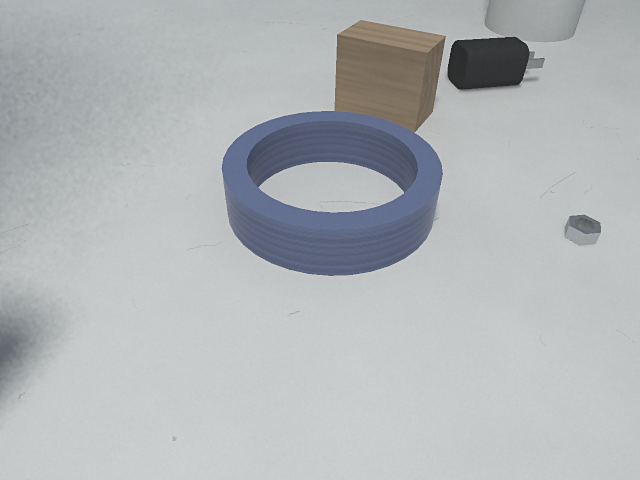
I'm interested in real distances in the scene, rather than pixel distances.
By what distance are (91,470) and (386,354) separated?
0.318 feet

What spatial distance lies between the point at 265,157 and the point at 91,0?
14.22 inches

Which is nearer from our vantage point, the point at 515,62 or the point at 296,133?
the point at 296,133

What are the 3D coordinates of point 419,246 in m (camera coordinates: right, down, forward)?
(0.043, 0.003, 0.217)

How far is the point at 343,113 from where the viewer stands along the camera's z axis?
10.23 inches

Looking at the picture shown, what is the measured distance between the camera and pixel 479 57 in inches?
12.73

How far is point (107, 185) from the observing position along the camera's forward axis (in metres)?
0.249

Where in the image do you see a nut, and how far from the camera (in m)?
[582, 230], 0.217 m

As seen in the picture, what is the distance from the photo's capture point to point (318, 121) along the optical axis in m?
0.253

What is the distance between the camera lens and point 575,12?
407 mm

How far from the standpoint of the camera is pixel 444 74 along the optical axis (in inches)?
14.22

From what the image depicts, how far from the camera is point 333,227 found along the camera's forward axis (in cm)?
18.9

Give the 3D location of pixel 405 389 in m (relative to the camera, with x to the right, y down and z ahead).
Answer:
(0.028, 0.049, 0.164)

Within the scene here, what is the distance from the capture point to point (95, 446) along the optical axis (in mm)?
148

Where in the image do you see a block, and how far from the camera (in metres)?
[388,72], 0.282 metres

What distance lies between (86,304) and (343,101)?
190 millimetres

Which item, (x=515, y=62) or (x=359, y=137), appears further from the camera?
(x=515, y=62)

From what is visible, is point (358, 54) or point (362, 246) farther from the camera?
point (358, 54)

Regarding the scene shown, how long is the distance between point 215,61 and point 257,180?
0.170 metres
